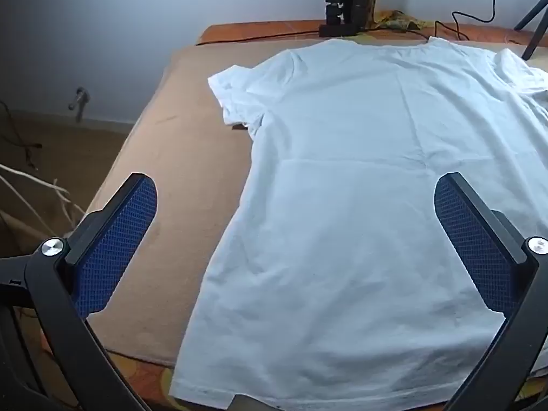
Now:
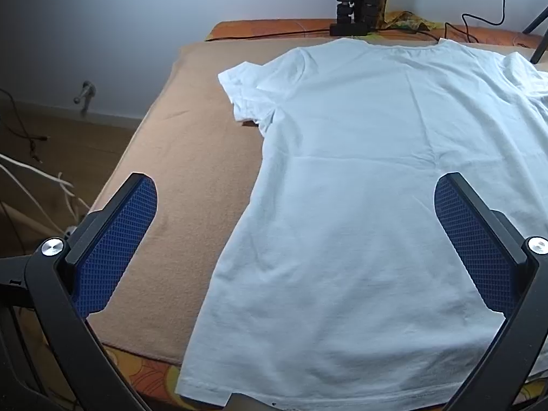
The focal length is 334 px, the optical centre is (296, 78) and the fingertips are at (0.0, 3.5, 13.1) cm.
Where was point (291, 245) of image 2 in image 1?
[281, 248]
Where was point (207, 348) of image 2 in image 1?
[199, 351]
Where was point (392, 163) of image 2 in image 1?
[381, 164]
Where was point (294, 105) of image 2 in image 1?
[284, 108]
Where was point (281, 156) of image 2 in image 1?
[270, 159]
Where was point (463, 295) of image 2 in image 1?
[454, 296]
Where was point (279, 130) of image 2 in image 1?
[268, 133]
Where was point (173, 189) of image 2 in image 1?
[164, 196]
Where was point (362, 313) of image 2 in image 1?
[352, 315]
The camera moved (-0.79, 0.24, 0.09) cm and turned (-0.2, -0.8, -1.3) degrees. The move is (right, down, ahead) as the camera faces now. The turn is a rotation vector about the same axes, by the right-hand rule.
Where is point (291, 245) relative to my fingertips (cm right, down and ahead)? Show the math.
In image 1: (281, 248)
Lens distortion: too large to triangulate
Depth ≈ 24.8 cm
Right of the camera ≈ -0.4 cm
Down from the camera ≈ 13.6 cm
From the fingertips = (right, down, depth) - fingertips = (-0.4, 13.6, 24.8) - (0.0, 3.5, 13.1) = (-0.4, 10.1, 11.7) cm
Is that point where the fingertips would close? no
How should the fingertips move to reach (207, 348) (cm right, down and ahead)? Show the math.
In image 1: (199, 351)
Lens distortion: too large to triangulate
Depth ≈ 17.1 cm
Right of the camera ≈ -6.3 cm
Down from the camera ≈ 19.1 cm
From the fingertips = (right, down, depth) - fingertips = (-6.3, 19.1, 17.1) - (0.0, 3.5, 13.1) = (-6.3, 15.6, 4.0) cm
Is that point where the fingertips would close? no
